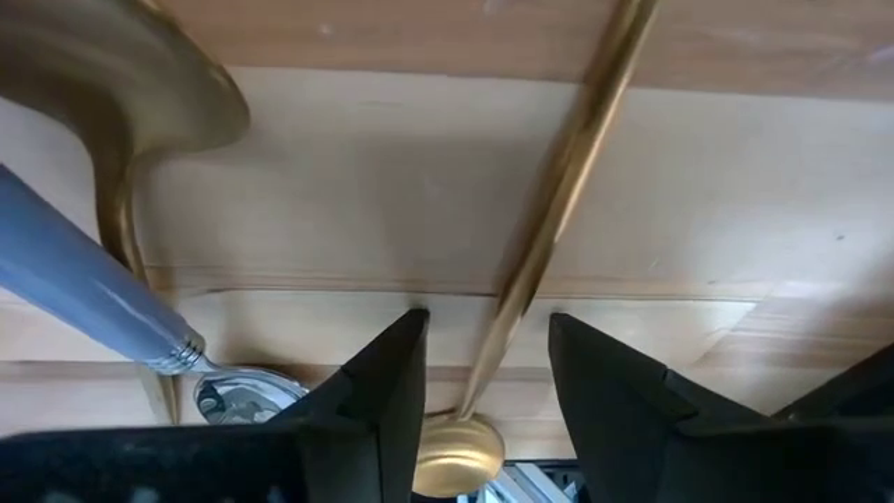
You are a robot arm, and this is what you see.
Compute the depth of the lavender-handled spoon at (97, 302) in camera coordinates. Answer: 75 millimeters
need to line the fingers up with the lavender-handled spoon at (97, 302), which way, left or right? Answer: left
